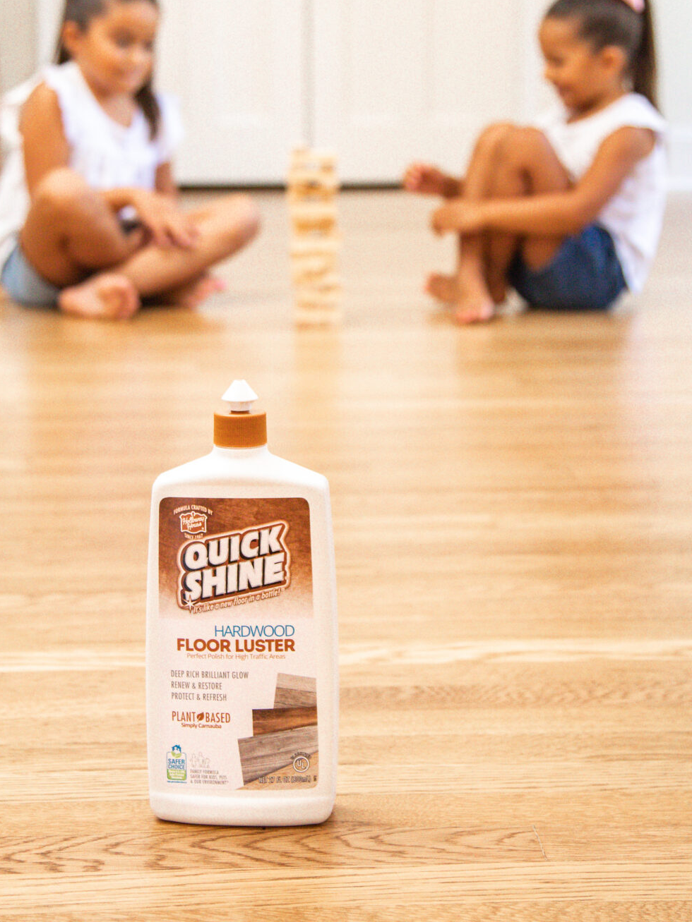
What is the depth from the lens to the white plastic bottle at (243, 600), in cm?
94.9
